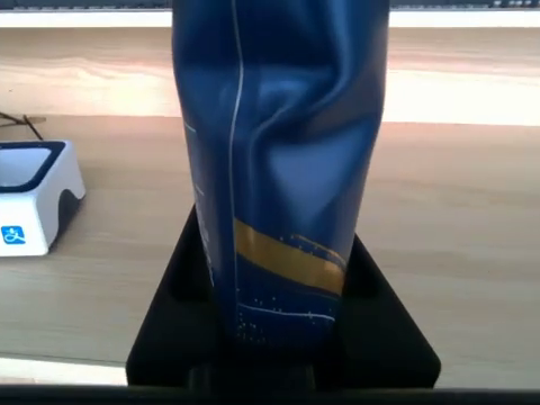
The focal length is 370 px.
Prompt: Would you say the point at (353,315) sits under 4cm away from the camera? Format: JSON
Response: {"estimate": false}

Prompt: How much distance lies between the point at (353,315) and the point at (397,348), point to point (cm)? No need to be exact. Format: JSON
Response: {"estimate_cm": 1}

Prompt: I'm trying to figure out if the point at (133,155) or the point at (397,348) is closer to the camera. Which? Format: JSON
Response: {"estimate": "point at (397,348)"}

Prompt: Check whether the distance from the camera to the point at (514,74) is below 100cm. Format: JSON
Response: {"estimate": true}

Prompt: From the camera's viewpoint, is the point at (500,239) closer in than the point at (81,171)? Format: JSON
Response: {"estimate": true}

